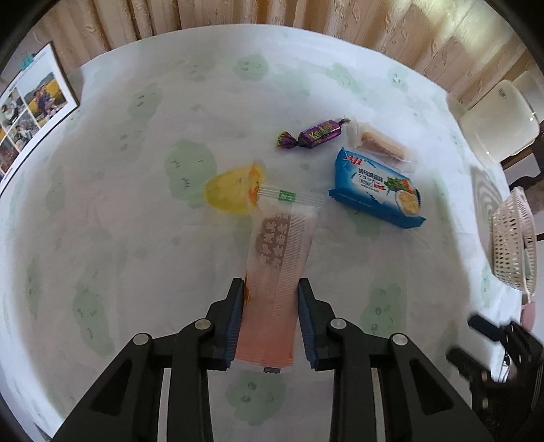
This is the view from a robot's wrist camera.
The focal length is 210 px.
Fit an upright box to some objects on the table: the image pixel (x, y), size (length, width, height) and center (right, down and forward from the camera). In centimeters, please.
1. blue cracker packet: [362, 183]; [9.7, 4.7, 2.2]; [9.6, -2.5, 16.5] cm

